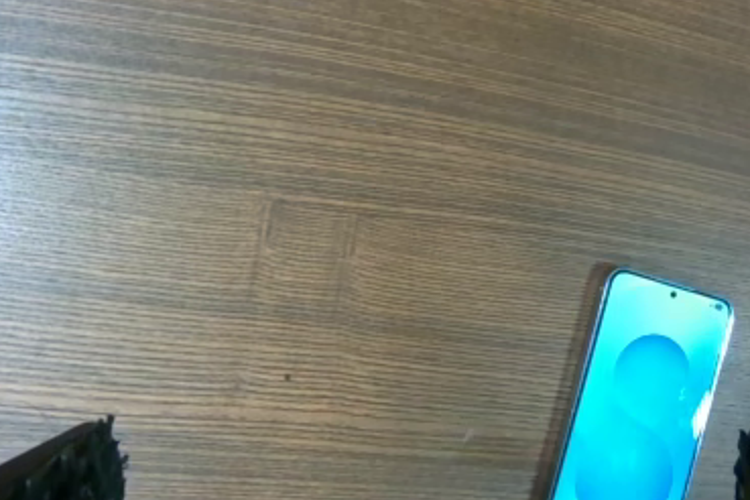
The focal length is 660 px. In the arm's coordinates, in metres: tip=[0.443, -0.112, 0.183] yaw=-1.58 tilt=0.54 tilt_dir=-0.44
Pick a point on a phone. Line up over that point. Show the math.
Phone: at (655, 350)
Going straight down, the gripper lands at: (330, 320)
Gap right in the picture: about 0.154 m
Gap up in the picture: about -0.016 m
Picture right, in the arm's axes = (cos(yaw), sin(yaw)) = (cos(-1.58), sin(-1.58)) = (-0.009, -1.000)
Picture up, in the arm's axes = (-sin(yaw), cos(yaw)) = (1.000, -0.009)
Move = gap right * picture right + gap up * picture up = 0.154 * (-0.009, -1.000) + (-0.016) * (1.000, -0.009) = (-0.017, -0.154) m
New position = tip + move = (0.443, -0.112) + (-0.017, -0.154) = (0.426, -0.266) m
Distance to move = sqrt((-0.017)^2 + (-0.154)^2) = 0.155 m
Already lined up (within 0.02 m)? 0.155 >= 0.02, so no
